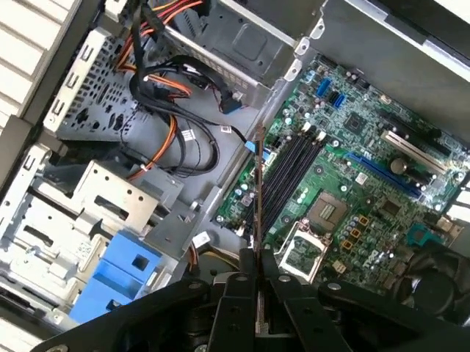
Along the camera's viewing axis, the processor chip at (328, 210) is 36.9 cm out.
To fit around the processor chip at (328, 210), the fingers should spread 4.1 cm.
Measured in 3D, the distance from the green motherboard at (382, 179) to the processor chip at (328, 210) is 7.8 cm.
